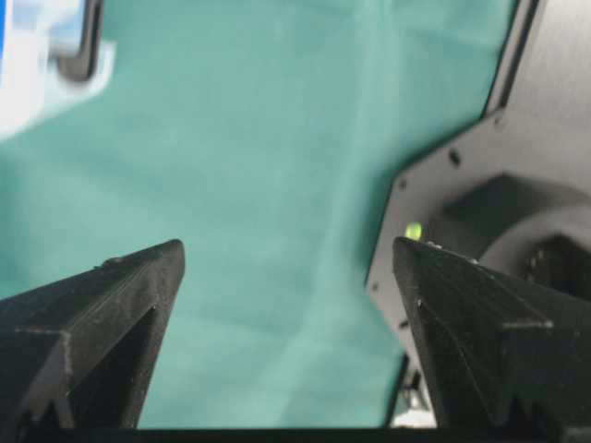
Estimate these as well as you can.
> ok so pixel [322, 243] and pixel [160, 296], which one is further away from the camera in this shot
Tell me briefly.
The farther one is pixel [322, 243].
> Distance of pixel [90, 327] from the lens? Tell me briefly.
10.1 cm or so.
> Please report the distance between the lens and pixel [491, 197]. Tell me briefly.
40.8 cm or so.
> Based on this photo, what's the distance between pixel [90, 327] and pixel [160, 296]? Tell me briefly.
Straight line: 3.8 cm.
